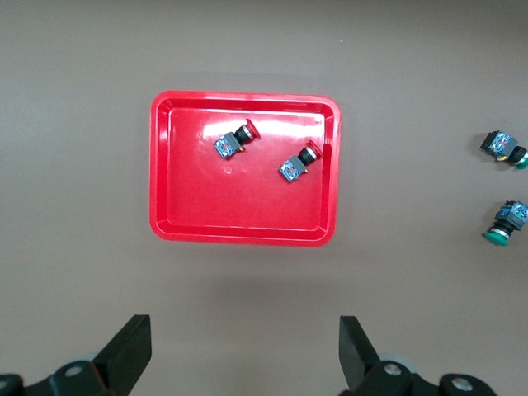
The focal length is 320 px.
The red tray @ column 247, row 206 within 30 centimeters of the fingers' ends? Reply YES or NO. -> NO.
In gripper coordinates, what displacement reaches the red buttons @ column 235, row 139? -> Left 4.4 centimeters, then up 13.4 centimeters, then forward 39.9 centimeters.
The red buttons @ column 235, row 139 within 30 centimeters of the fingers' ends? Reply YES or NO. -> NO.
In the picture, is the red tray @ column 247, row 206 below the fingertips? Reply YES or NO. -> NO.
